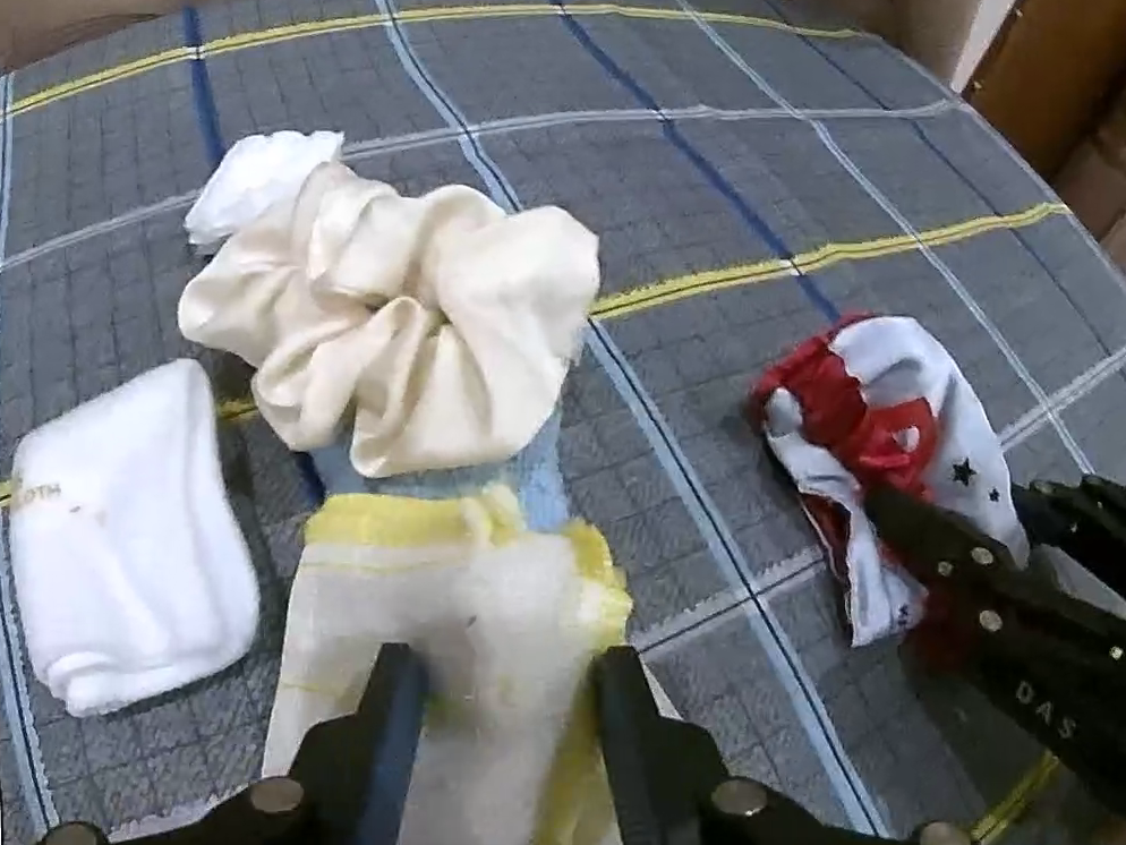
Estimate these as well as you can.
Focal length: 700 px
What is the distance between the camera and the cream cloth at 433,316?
Roughly 15.2 centimetres

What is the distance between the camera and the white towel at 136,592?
Roughly 14.6 centimetres

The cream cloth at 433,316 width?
Roughly 6.2 centimetres

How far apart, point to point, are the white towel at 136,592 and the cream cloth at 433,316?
Roughly 9.5 centimetres

